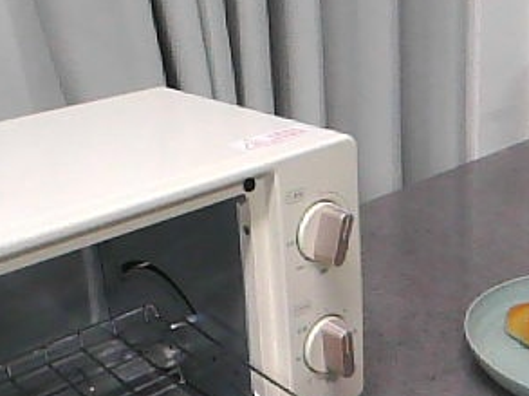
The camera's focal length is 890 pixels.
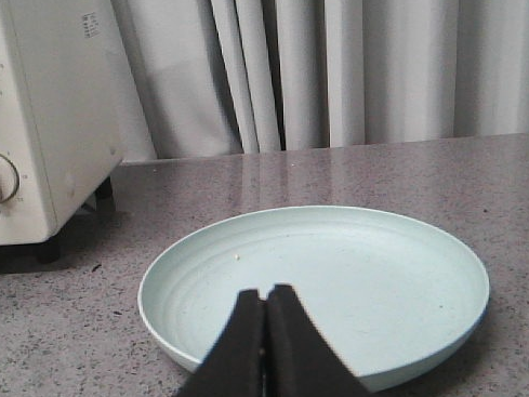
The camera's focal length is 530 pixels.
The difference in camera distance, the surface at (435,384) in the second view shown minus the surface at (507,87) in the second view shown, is -0.413 metres.
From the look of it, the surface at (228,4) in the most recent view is 0.633 metres from the camera.
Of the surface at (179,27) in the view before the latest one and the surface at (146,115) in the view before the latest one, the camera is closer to the surface at (146,115) in the view before the latest one.
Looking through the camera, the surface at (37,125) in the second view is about 0.369 metres away.
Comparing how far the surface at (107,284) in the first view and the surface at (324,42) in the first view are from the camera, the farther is the surface at (324,42) in the first view.
